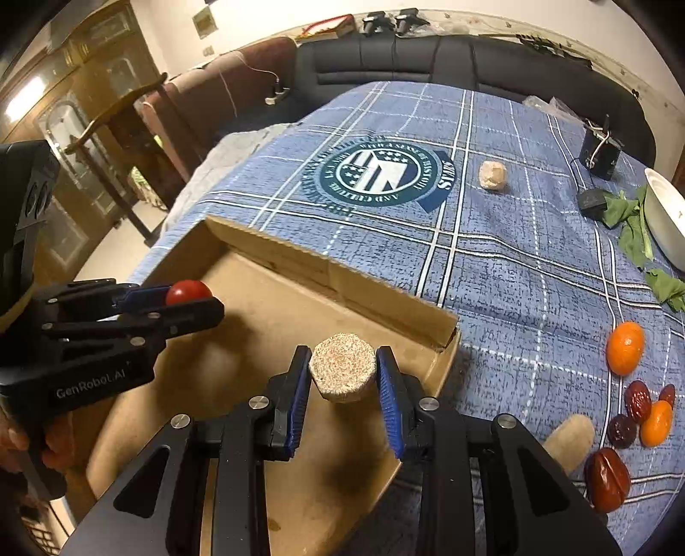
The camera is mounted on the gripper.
<question>So how far is the spot at <255, 196> from the spot at <422, 99>?
(A) 0.311 meters
(B) 0.116 meters
(C) 0.071 meters
(D) 0.190 meters</question>
<answer>(A)</answer>
<question>What distance is the spot at <331, 78> from the camera at?
(A) 2.216 meters
(B) 1.009 meters</question>
<answer>(B)</answer>
<question>what is distance of the spot at <130, 371> to the camera
(A) 0.070 meters
(B) 0.042 meters</question>
<answer>(A)</answer>
<question>camera to the spot at <386, 444> distance pls
(A) 0.266 meters
(B) 0.174 meters
(C) 0.113 meters</question>
<answer>(C)</answer>
<question>Which of these two is further from the camera: the spot at <117, 344>, the spot at <312, 145>?
(A) the spot at <312, 145>
(B) the spot at <117, 344></question>
<answer>(A)</answer>
<question>Please tell me the depth of the spot at <255, 196> as seen from the camera.
(A) 1.108 meters
(B) 0.244 meters
(C) 0.520 meters</question>
<answer>(B)</answer>
<question>How far away from the viewer does the spot at <422, 99> sit?
(A) 0.328 meters
(B) 0.537 meters</question>
<answer>(A)</answer>
<question>distance from the spot at <130, 371> to the spot at <331, 78>?
(A) 0.914 meters
(B) 1.414 meters</question>
<answer>(B)</answer>
